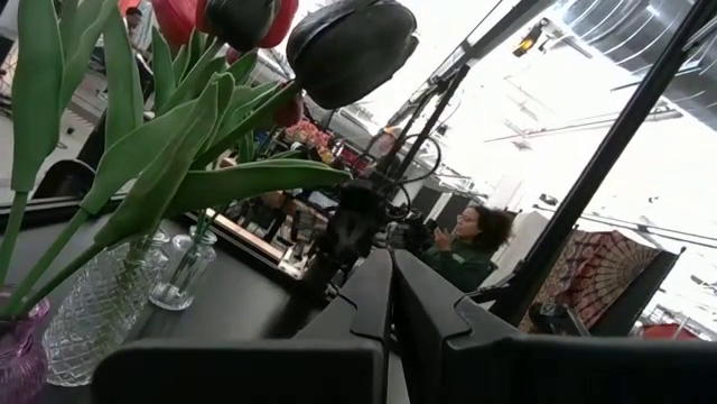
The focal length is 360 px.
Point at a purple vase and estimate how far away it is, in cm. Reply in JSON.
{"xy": [24, 358], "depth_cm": 17.6}
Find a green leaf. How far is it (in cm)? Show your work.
Position in the image: (210, 189)
Edges: (251, 162), (257, 193)
Apparent size = sqrt((257 - 251)^2 + (193 - 162)^2) = 32 px
Real size: about 1.2 cm
Depth = focal length * real size / apparent size = 360 * 1.2 / 32 = 13.5 cm
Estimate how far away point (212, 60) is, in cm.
22.3
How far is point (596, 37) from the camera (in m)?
2.430
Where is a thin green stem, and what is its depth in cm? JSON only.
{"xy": [20, 195], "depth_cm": 15.8}
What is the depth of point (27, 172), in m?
0.157
